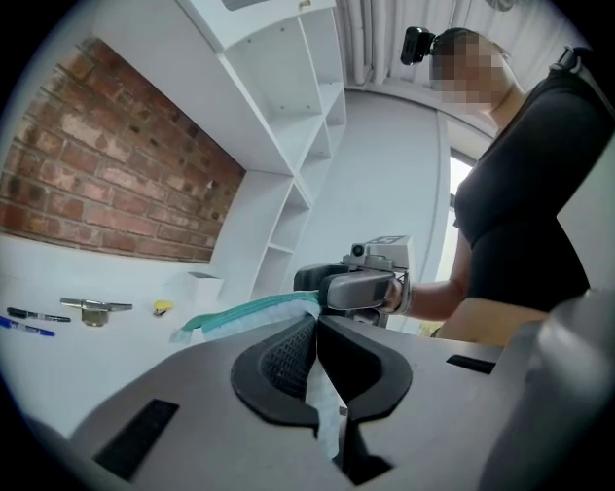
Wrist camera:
From the lens, the point at (227, 348) is about 2.4 inches away.
In this image, the depth of the point at (241, 154) is roughly 17.4 inches.
Seen from the camera, the point at (270, 200) lies at a depth of 19.9 inches.
From the viewpoint of this photo, the point at (332, 214) is 36.1 inches away.
From the camera's viewpoint, the farther of the point at (248, 168) and the point at (368, 195) is the point at (368, 195).
The depth of the point at (175, 246) is 18.0 inches.
In the real scene, the point at (332, 214) and the point at (270, 200) are separated by 19.9 inches, point to point.
The distance separating the point at (175, 246) and the point at (248, 168) is roughly 16.6 inches.
